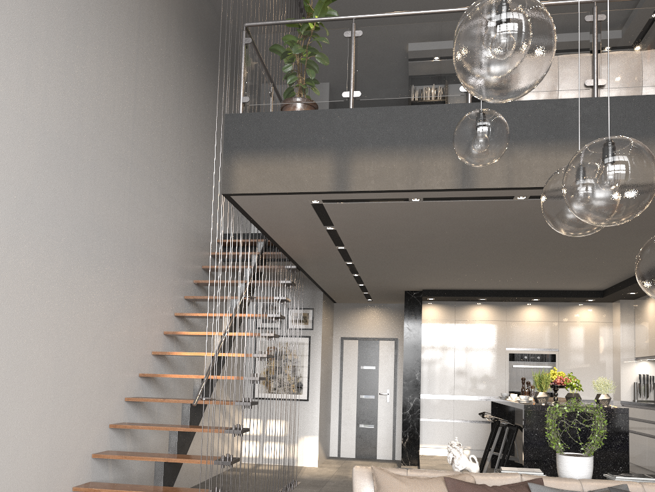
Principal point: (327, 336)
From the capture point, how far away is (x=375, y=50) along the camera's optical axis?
13.3 ft

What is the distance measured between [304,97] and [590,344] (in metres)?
5.91

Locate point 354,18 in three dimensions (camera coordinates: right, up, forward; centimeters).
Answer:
(19, 232, 409)

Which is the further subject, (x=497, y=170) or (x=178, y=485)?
(x=178, y=485)

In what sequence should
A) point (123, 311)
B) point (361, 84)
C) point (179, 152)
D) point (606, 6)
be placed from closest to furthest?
point (361, 84) < point (123, 311) < point (179, 152) < point (606, 6)

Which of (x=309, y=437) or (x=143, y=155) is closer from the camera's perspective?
(x=143, y=155)

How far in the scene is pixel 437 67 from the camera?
397 centimetres

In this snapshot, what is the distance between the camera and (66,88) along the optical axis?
13.6 feet

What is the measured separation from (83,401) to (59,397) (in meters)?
0.32

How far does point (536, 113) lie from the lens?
376 cm

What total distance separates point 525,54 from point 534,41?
1.2 inches

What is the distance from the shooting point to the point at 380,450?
945 cm

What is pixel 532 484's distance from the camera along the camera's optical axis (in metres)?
3.01

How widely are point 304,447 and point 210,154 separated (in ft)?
14.3

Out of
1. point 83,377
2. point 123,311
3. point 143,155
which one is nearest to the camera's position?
point 83,377

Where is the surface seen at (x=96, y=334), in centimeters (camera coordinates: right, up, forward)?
(-190, 2, 461)

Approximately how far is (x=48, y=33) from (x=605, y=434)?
548cm

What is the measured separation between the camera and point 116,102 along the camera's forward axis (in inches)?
190

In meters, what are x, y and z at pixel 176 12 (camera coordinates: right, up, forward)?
(-1.62, 3.47, 5.99)

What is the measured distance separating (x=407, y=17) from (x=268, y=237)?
3.96 meters

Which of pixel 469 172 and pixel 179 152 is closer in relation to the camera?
pixel 469 172

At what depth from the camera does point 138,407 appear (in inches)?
210

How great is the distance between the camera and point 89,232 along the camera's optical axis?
4.47 m
